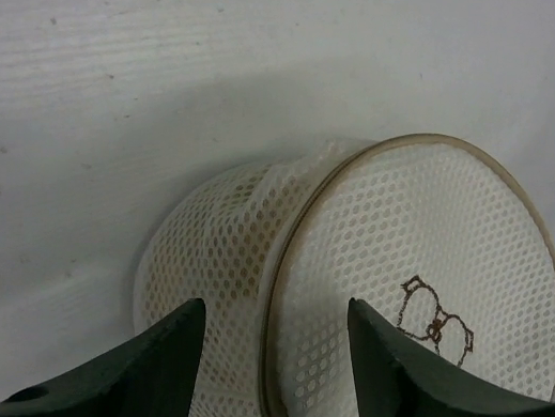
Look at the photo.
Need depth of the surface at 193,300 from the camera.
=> about 5.2 in
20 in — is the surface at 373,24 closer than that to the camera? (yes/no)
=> yes
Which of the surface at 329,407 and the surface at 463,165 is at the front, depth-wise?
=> the surface at 329,407
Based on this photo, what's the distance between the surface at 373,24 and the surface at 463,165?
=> about 5.3 in
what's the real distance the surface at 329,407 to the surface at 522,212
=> about 5.2 in
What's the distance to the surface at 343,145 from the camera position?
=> about 6.7 in
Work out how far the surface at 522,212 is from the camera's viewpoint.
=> about 7.6 in
